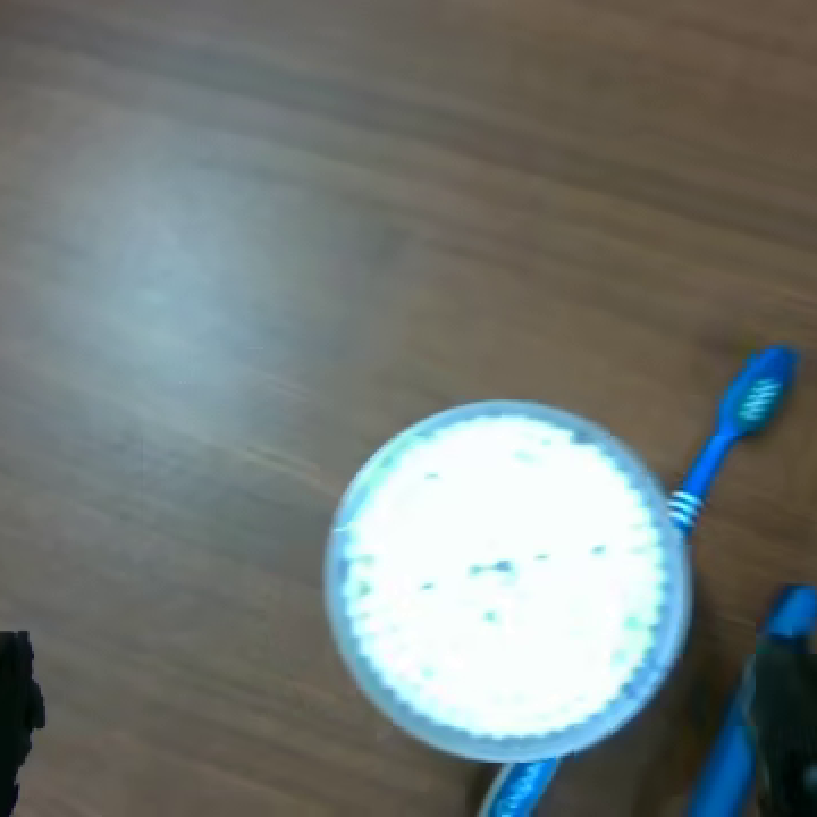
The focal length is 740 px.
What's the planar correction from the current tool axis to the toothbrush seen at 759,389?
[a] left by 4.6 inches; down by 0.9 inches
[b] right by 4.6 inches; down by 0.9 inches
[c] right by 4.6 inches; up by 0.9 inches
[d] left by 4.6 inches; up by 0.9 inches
[b]
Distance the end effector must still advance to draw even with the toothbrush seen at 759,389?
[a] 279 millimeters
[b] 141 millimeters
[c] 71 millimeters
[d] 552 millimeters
[b]
